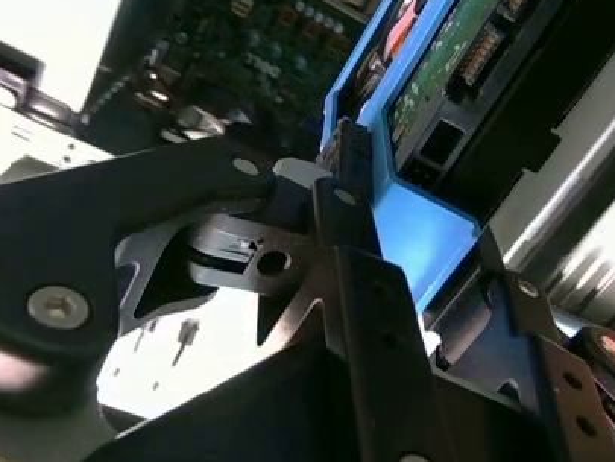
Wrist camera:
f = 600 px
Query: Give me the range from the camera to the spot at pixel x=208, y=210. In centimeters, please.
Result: 10.0
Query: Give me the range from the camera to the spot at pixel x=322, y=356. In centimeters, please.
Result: 8.2
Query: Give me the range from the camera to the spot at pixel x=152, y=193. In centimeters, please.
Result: 9.4
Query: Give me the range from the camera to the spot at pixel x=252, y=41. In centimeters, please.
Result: 41.6
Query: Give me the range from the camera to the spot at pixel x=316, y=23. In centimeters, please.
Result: 40.6
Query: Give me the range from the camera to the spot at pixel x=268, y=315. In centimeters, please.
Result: 11.2
